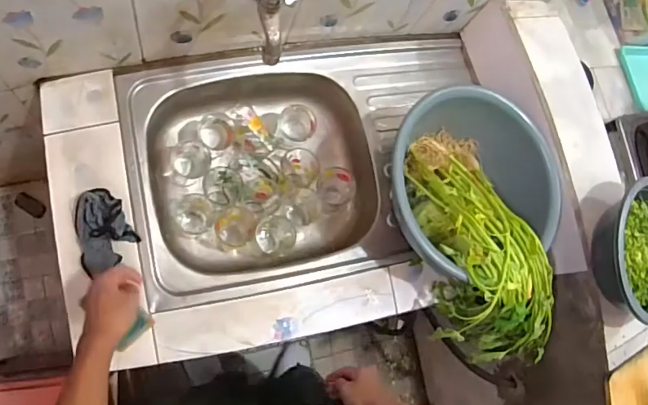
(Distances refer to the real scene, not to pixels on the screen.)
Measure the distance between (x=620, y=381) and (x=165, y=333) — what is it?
0.781m

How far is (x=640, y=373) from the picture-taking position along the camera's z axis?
2.461 ft

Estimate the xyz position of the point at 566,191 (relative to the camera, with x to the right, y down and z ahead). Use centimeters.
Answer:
(41.4, -1.7, 78.0)

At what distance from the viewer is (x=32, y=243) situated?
1285 mm

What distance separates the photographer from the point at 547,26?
2.698ft

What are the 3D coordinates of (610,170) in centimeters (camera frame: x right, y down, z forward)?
(52.9, -5.6, 80.7)

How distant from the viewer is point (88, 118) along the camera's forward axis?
739mm

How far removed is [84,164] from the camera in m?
0.745

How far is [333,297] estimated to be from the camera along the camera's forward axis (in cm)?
79.9

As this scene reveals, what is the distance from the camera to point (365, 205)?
0.929 metres

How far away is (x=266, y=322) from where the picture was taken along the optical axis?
0.765 meters

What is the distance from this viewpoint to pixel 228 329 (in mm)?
747

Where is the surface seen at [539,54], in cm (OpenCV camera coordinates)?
(38.9, -25.2, 80.1)
